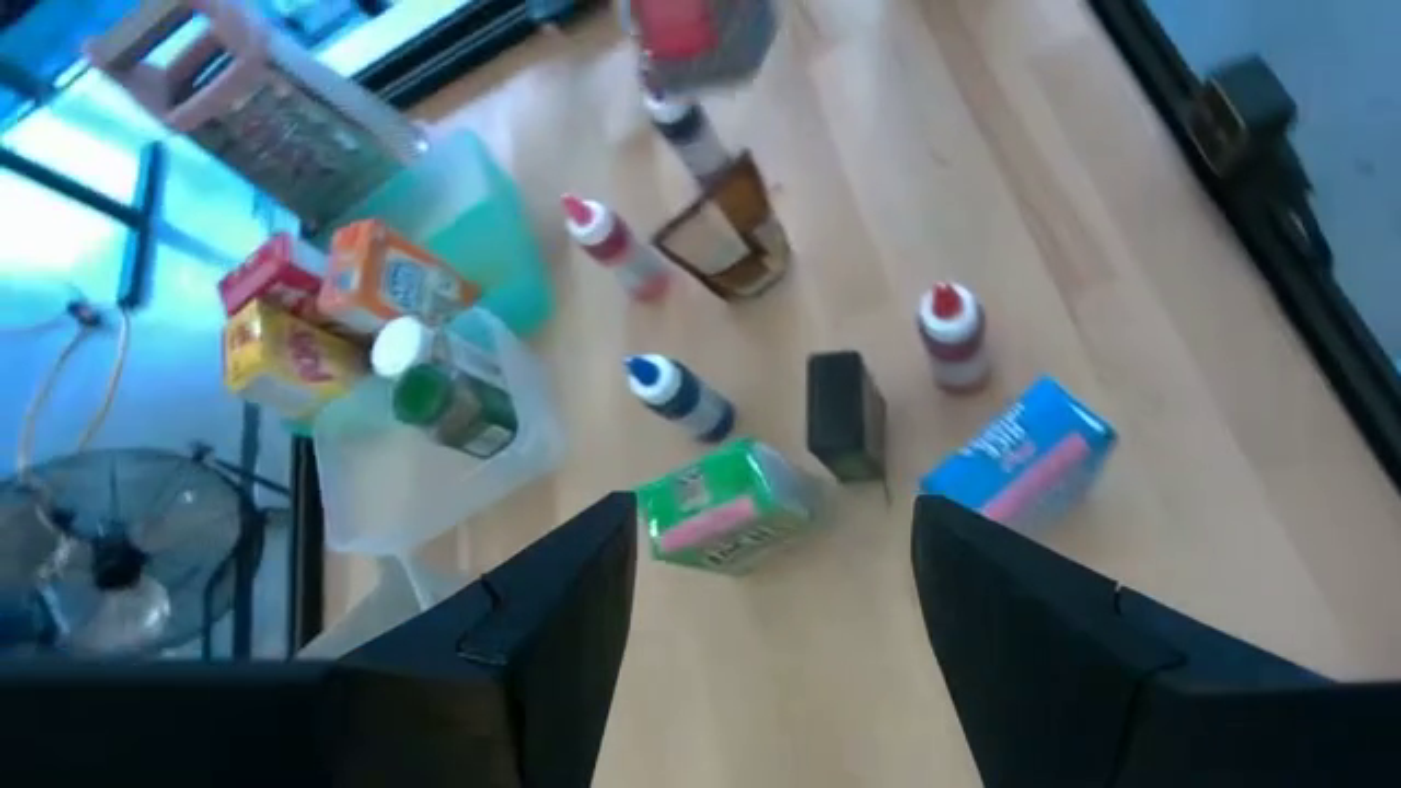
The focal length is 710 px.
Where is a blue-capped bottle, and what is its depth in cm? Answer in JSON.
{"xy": [673, 392], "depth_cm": 42.4}
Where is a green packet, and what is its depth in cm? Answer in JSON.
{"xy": [727, 506], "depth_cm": 34.6}
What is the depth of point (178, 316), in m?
2.447
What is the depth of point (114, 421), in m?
2.371
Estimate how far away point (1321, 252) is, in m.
0.379
